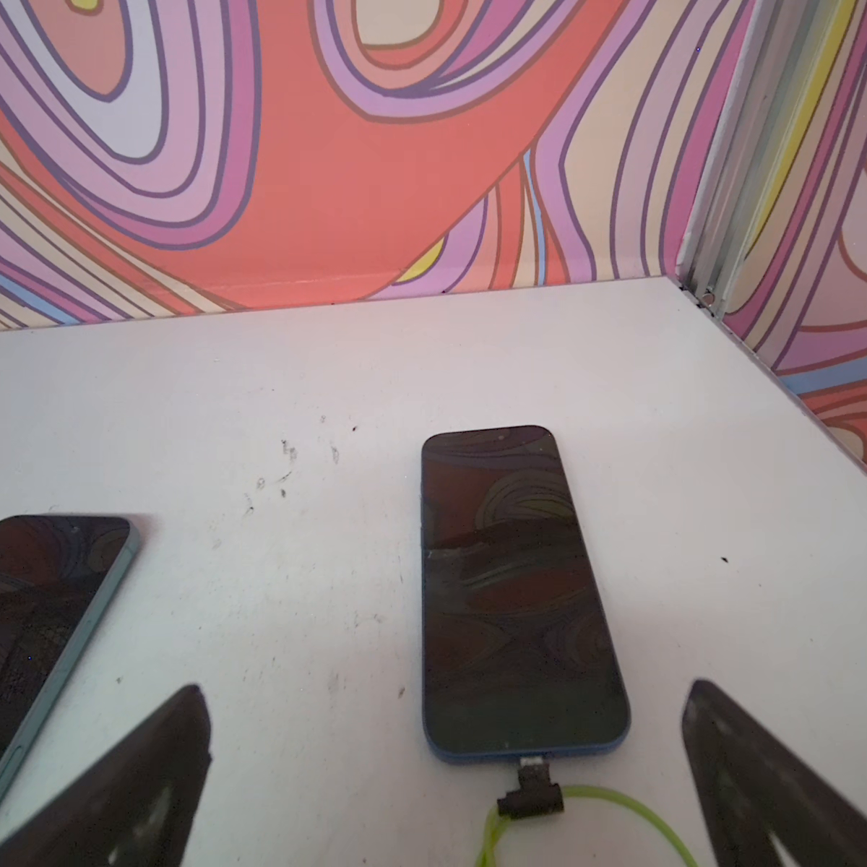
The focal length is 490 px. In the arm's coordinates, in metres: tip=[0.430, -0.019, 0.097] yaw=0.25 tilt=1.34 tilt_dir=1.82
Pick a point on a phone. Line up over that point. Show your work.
Phone: at (524, 678)
Where the gripper would land: (449, 836)
Offset right in the picture ≈ 0.026 m
Offset up in the picture ≈ 0.041 m
Picture right, in the arm's axes = (cos(yaw), sin(yaw)) = (cos(0.25), sin(0.25)) = (0.969, 0.247)
Picture up, in the arm's axes = (-sin(yaw), cos(yaw)) = (-0.247, 0.969)
Move = offset right · picture right + offset up · picture up = 0.026 · (0.969, 0.247) + 0.041 · (-0.247, 0.969) = (0.015, 0.046) m
Target = tip + move = (0.430, -0.019) + (0.015, 0.046) = (0.445, 0.027) m
Length of the move = √(0.015² + 0.046²) = 0.048 m
Lined up before the move (within 0.02 m)? 0.048 ≥ 0.02, so no
